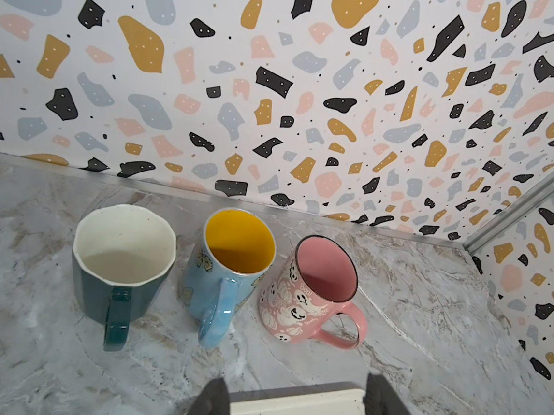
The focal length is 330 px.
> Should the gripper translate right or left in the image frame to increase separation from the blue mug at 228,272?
Right.
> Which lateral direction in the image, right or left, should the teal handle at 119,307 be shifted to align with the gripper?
Right.
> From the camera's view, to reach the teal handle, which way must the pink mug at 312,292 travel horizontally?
Left.
